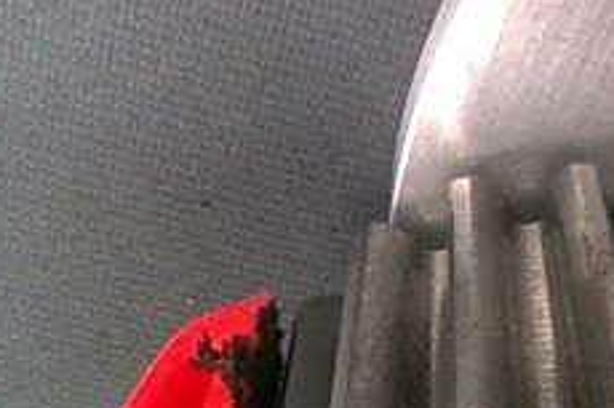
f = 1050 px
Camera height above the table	9 cm
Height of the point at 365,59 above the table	0 cm
